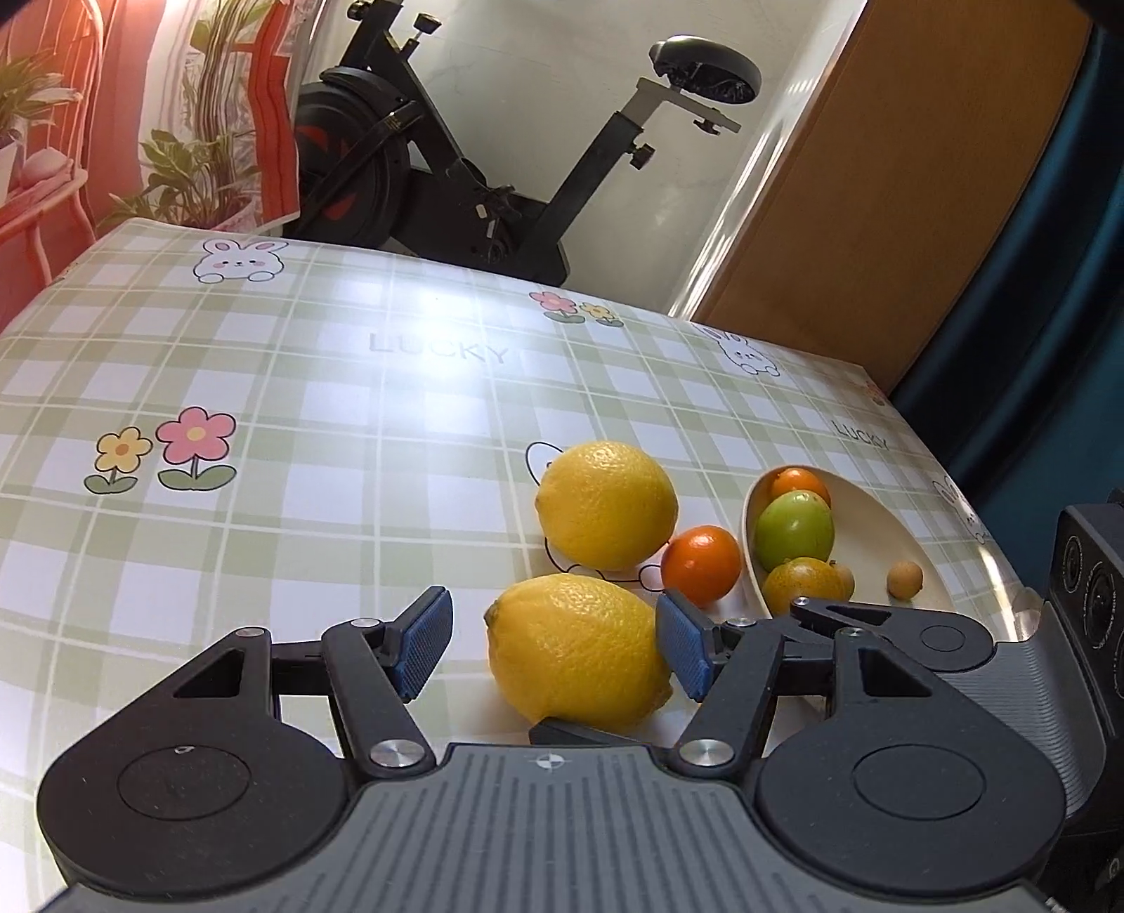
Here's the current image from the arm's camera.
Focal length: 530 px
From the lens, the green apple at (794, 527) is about 248 millimetres away.
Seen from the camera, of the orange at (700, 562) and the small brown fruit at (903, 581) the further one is the small brown fruit.
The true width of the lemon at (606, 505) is 58 millimetres.
